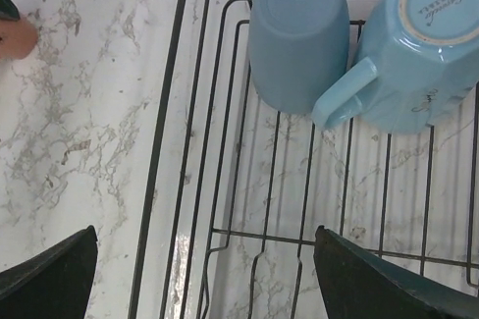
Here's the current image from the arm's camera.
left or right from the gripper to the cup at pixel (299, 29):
right
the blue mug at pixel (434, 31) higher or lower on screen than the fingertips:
higher
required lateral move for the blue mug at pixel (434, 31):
right
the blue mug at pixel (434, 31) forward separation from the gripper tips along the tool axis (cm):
11
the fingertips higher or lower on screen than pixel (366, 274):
higher
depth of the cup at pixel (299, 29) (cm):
23
